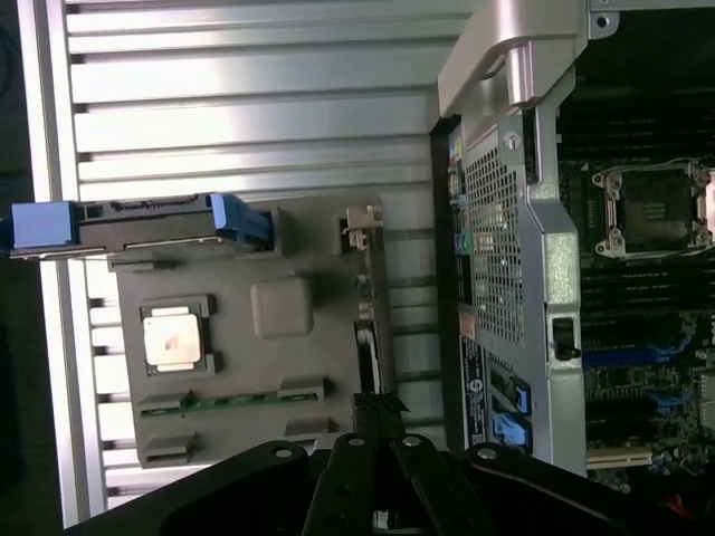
Say which is nearer to the lens: pixel <499, 231> or pixel <189, 307>.
a) pixel <189, 307>
b) pixel <499, 231>
b

Range to pixel <246, 388>?
a) 51.0 cm
b) 36.1 cm
b

How far into the scene is pixel <21, 178>, counting from the camera?
a) 120.8 cm
b) 174.5 cm
c) 57.9 cm
d) 83.6 cm
a

What depth does the camera see pixel <572, 86> at?
a) 21.4 cm
b) 37.9 cm
a

Quick sanity check: pixel <320, 117> more than 60 cm out from the camera?
a) No
b) Yes
a

I want to know how far pixel <277, 374> is from the camera.
a) 71.9 cm
b) 18.3 cm
c) 36.3 cm
d) 9.2 cm
c

Between pixel <246, 388> and pixel <572, 86>, what's the distance?
a) 289.1 cm
b) 137.1 cm
c) 30.8 cm
d) 65.0 cm
c

Report the point-to-point distance between pixel <499, 231> and pixel <189, 307>.
a) 24.0 cm
b) 52.7 cm
c) 10.9 cm
a

